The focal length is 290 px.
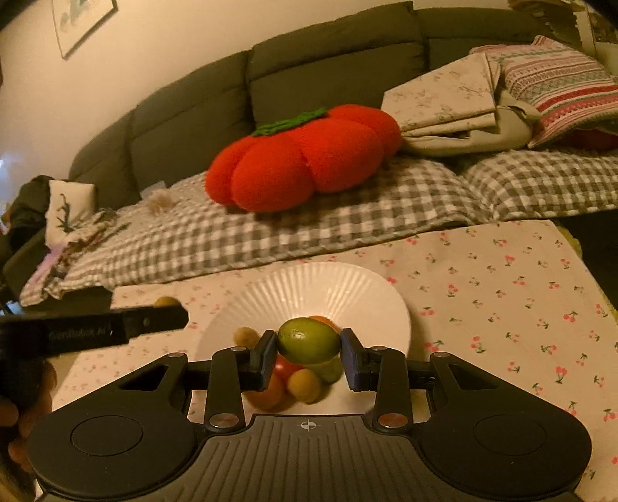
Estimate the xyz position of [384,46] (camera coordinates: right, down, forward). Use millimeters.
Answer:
(219, -652, 645)

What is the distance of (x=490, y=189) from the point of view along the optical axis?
0.379 metres

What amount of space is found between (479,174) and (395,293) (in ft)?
1.092

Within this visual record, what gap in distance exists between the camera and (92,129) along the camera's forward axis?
3.529 feet

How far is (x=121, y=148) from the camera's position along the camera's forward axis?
0.986 metres

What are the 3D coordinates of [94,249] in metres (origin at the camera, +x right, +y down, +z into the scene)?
(-0.688, -0.056, 0.730)

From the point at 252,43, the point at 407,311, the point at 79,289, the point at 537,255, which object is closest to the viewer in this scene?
the point at 407,311

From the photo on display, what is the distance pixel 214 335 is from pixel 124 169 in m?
1.112

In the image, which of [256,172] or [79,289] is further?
[79,289]

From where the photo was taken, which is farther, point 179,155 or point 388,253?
point 179,155

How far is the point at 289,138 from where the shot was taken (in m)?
0.413

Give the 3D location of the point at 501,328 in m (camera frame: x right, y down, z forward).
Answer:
(0.185, 0.060, 0.229)

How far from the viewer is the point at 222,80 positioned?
83.1 centimetres

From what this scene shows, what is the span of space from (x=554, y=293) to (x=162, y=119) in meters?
1.246

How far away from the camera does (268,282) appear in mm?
342

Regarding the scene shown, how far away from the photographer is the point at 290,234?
426 mm

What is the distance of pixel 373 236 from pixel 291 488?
362mm

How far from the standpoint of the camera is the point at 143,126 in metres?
0.950

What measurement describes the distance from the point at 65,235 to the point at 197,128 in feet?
2.712

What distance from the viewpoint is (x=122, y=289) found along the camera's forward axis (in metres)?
0.510

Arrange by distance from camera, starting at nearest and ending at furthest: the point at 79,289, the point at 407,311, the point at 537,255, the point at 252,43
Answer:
1. the point at 407,311
2. the point at 537,255
3. the point at 79,289
4. the point at 252,43

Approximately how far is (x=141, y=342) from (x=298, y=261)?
0.277 meters

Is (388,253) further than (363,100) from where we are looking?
No
